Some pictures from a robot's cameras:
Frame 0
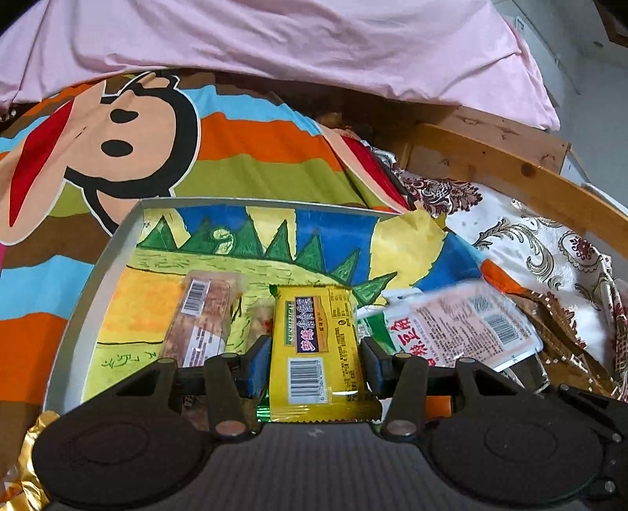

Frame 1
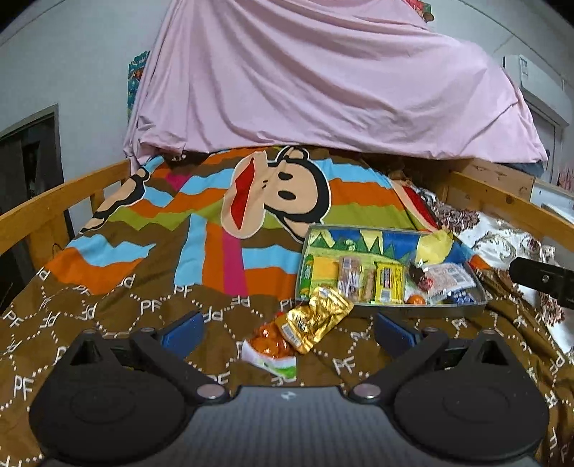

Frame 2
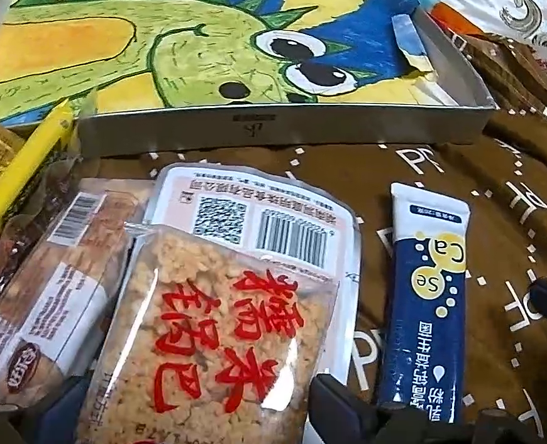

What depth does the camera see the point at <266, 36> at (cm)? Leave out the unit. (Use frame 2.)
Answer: 35.6
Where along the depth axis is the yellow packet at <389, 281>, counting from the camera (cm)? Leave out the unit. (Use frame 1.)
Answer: 45.1
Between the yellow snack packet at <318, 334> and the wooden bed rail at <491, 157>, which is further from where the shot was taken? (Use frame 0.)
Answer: wooden bed rail
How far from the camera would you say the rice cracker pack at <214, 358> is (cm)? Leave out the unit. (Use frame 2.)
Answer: 14.1
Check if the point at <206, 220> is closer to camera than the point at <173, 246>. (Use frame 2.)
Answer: Nope
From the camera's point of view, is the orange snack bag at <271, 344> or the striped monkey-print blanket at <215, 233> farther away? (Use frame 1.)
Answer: striped monkey-print blanket
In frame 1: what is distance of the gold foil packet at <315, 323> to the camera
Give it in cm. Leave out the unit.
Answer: 37.4
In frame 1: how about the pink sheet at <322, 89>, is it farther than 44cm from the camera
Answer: Yep
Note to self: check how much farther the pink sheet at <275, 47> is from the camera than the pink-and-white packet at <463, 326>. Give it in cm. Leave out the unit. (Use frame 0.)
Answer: 22.3
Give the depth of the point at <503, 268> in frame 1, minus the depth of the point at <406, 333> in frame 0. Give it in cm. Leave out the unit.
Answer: 25.4
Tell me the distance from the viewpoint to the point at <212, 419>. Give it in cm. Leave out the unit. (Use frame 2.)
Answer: 13.1
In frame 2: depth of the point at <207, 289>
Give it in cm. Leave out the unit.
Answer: 15.1
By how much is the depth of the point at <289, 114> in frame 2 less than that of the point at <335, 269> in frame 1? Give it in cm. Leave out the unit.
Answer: 28.4
